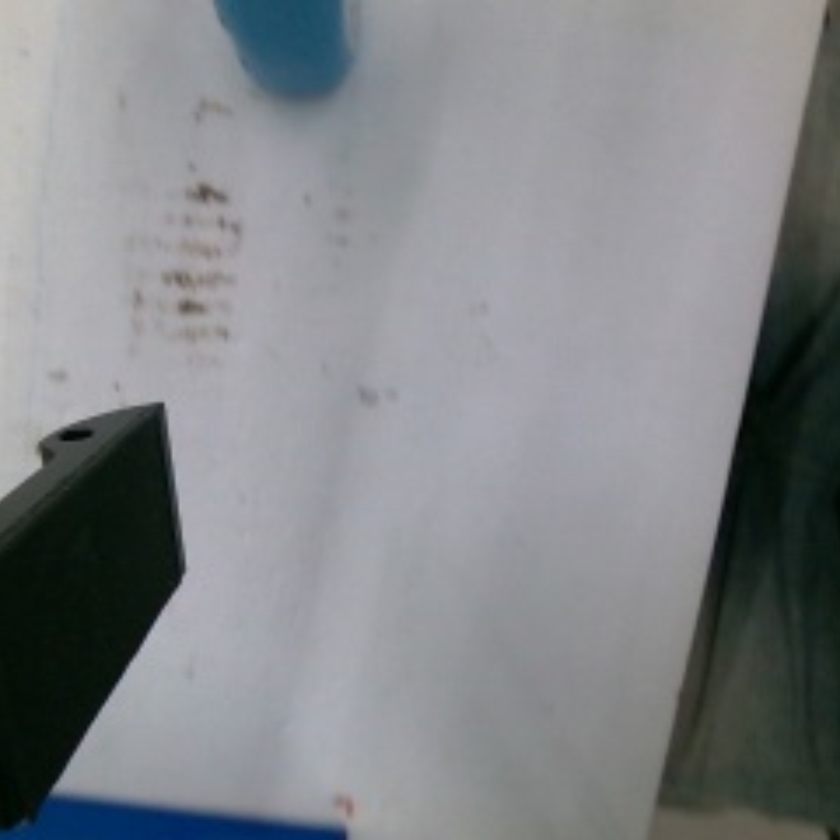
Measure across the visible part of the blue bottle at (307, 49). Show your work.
Physical size ≈ 3.9 cm
Edges: (239, 49), (351, 49)
Size in the image = 351 − 239 = 112 px
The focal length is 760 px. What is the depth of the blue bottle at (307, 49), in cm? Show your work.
Depth = focal length × physical size ÷ size in the image = 760 × 3.9 ÷ 112 = 26.5 cm
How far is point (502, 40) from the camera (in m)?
0.30
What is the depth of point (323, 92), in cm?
30.0
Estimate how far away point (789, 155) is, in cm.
32.4
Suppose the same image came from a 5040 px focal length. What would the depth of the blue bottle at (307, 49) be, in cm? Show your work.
Depth = focal length × physical size ÷ size in the image = 5040 × 3.9 ÷ 112 = 175.5 cm
